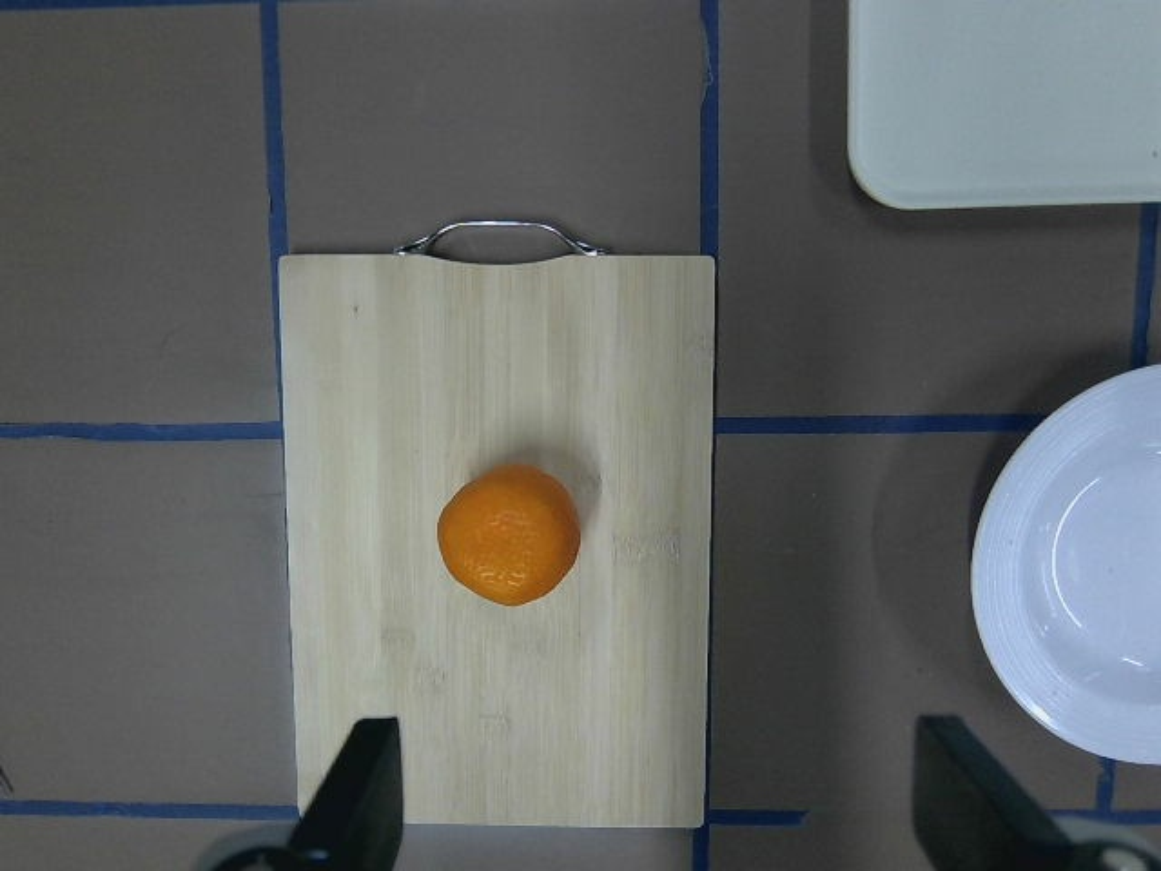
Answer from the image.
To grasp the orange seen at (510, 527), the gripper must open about 7 centimeters.
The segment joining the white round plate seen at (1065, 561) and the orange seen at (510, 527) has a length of 31 centimeters.
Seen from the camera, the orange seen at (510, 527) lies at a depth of 41 centimeters.
